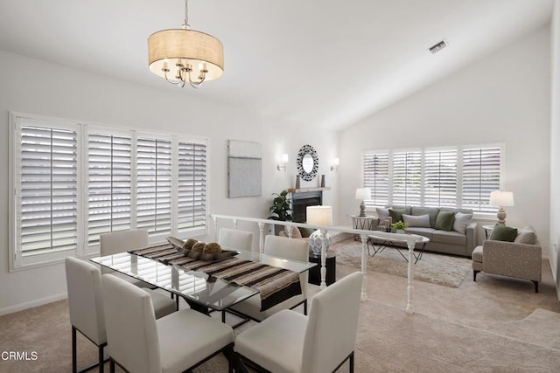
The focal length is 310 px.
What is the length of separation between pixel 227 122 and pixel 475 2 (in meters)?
3.82

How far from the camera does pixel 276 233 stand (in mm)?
5594

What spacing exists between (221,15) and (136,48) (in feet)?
3.26

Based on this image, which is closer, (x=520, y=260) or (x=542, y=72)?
(x=520, y=260)

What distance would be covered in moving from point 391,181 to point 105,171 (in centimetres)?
590

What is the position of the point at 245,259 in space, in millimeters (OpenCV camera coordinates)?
(-279, 587, 2514)

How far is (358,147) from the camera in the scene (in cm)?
775

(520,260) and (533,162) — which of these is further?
(533,162)

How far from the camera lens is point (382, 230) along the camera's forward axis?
6.33 meters

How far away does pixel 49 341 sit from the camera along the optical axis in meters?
2.60

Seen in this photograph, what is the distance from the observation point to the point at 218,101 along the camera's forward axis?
16.1ft

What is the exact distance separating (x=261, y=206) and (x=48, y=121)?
3.37 meters

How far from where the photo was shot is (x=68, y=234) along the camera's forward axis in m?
3.41

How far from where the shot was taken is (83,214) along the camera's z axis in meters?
3.50

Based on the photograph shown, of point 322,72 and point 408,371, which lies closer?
point 408,371

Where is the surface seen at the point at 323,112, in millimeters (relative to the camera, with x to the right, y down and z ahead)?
(897, -1541, 6445)

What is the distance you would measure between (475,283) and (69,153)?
5330 mm

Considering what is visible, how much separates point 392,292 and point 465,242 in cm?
261

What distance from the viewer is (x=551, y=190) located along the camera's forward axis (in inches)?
199

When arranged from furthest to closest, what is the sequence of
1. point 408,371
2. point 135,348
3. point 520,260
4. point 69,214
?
point 520,260 > point 69,214 > point 408,371 > point 135,348

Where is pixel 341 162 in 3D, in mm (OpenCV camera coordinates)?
(1588, -608, 8008)

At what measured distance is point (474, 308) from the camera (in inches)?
134

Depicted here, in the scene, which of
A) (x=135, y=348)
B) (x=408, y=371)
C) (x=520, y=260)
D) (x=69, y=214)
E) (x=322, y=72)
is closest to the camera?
(x=135, y=348)
